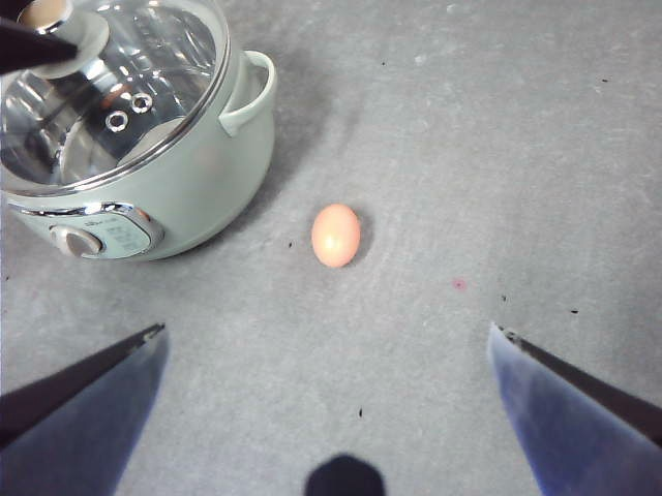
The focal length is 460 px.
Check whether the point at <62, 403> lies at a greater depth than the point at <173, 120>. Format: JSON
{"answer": false}
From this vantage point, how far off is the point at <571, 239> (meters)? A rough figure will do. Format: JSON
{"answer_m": 0.39}
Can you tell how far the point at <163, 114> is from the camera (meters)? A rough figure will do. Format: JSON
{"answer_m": 0.47}
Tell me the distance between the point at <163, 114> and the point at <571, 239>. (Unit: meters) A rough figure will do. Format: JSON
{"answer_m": 0.40}
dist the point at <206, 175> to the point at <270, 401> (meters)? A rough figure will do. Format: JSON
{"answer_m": 0.19}
